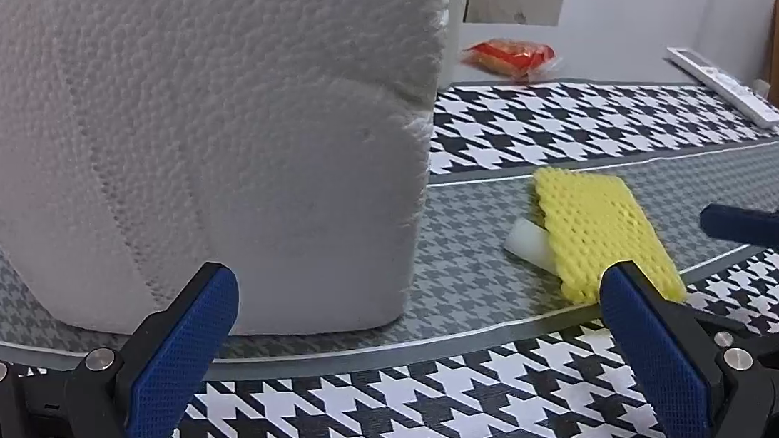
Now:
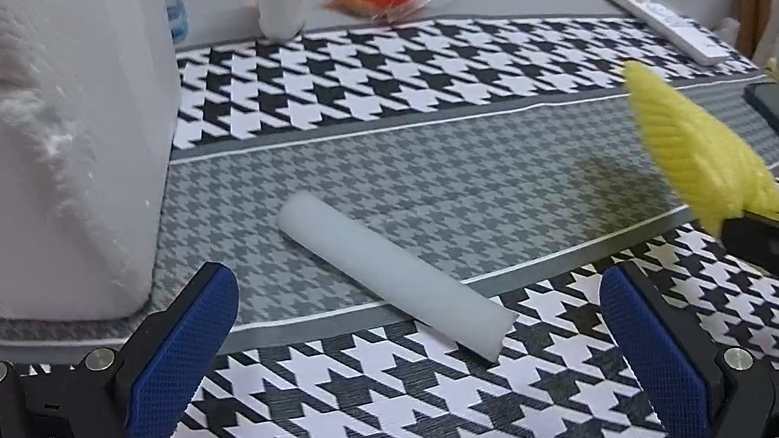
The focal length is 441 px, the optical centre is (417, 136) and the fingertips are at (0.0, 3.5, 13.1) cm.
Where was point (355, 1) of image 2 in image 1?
[493, 60]
